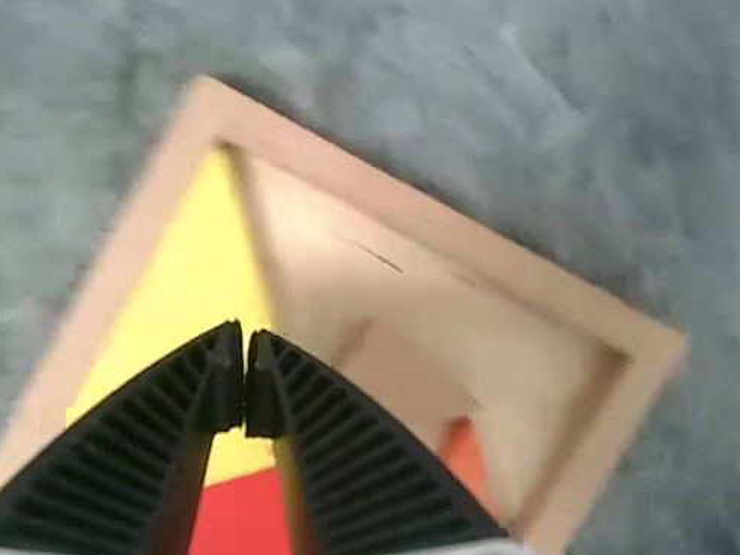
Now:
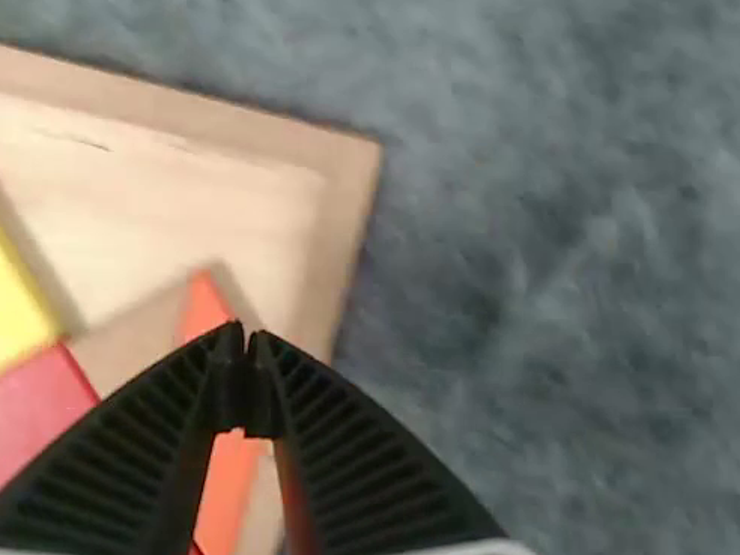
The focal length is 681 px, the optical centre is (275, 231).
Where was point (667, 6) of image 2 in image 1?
out of view
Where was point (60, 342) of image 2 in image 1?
hidden
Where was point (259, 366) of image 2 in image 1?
on the gripper
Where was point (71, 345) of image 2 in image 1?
hidden
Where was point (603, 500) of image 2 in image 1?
out of view
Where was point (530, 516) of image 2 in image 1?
out of view
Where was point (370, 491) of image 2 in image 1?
on the gripper
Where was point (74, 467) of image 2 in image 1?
on the gripper
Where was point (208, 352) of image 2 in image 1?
on the gripper
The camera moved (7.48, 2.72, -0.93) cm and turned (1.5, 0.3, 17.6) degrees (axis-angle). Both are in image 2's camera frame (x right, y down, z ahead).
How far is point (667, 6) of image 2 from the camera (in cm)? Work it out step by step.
Match in image 1: out of view, so can't triangulate
Estimated depth ≈ 17.4 cm
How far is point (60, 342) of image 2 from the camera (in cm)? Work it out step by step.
Match in image 1: hidden, so can't triangulate
Estimated depth ≈ 16.5 cm
